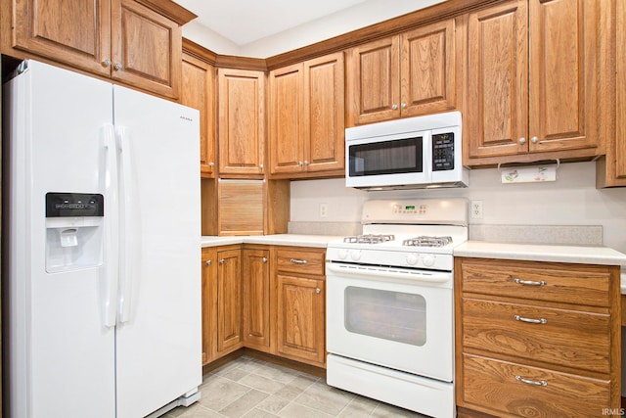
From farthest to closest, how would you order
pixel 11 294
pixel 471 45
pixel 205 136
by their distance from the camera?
pixel 205 136
pixel 471 45
pixel 11 294

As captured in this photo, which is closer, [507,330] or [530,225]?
[507,330]

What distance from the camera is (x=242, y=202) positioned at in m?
2.84

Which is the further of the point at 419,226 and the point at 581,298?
the point at 419,226

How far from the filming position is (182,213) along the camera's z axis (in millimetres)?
1934

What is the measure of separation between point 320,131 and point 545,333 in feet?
6.20

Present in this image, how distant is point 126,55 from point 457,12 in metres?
1.97

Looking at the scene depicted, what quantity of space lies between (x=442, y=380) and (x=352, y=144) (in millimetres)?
1558

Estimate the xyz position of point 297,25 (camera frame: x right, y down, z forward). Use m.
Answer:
(-0.14, -1.66, 3.08)

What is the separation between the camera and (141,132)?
173cm

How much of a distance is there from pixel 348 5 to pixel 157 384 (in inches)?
118

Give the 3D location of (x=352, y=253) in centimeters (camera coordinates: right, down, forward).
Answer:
(24, 27, 209)

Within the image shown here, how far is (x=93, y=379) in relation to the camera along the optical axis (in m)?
1.52

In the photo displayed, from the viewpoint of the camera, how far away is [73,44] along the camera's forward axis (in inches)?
64.4

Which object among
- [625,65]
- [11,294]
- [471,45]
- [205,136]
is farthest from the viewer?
[205,136]

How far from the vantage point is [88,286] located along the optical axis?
1.52 metres

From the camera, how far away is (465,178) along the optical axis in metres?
2.21

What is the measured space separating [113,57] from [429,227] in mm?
2179

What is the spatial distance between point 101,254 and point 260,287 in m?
1.20

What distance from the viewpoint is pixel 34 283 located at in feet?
4.44

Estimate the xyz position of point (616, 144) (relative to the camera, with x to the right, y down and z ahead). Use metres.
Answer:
(1.54, -0.33, 1.73)

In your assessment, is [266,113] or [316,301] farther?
[266,113]

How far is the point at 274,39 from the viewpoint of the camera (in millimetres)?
3229
